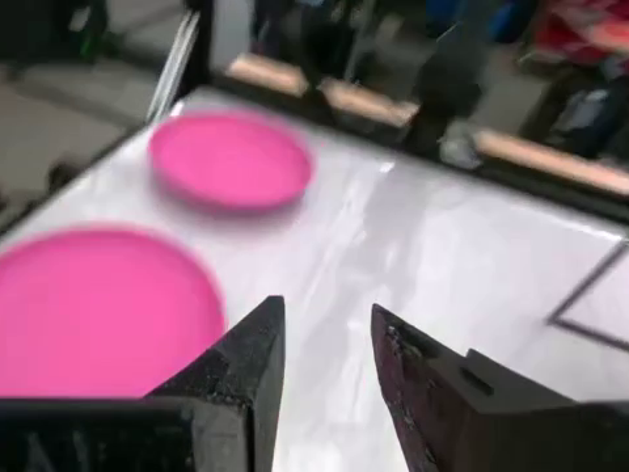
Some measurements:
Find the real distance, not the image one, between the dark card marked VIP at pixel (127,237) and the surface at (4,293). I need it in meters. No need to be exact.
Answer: This photo doesn't show any dark card marked VIP.
